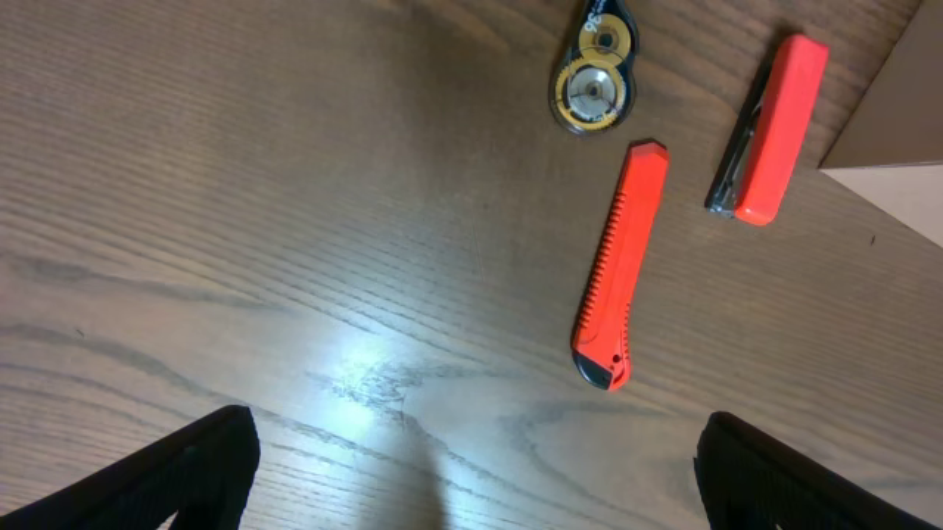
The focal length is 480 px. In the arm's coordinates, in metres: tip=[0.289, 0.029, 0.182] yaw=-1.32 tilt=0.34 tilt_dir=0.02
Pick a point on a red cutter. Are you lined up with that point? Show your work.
Red cutter: at (600, 337)
Going straight down, the gripper lands at: (446, 281)
Gap right in the image: about 0.091 m
Gap up in the image: about -0.031 m
Image right, in the arm's axes = (cos(yaw), sin(yaw)) = (cos(-1.32), sin(-1.32)) = (0.248, -0.969)
Image up, in the arm's axes = (-sin(yaw), cos(yaw)) = (0.969, 0.248)
Move = gap right * image right + gap up * image up = 0.091 * (0.248, -0.969) + (-0.031) * (0.969, 0.248) = (-0.007, -0.096) m
Target = tip + move = (0.289, 0.029) + (-0.007, -0.096) = (0.282, -0.067) m
Length of the move = sqrt((-0.007)^2 + (-0.096)^2) = 0.096 m
Lined up (within 0.02 m)? 0.096 >= 0.02, so no
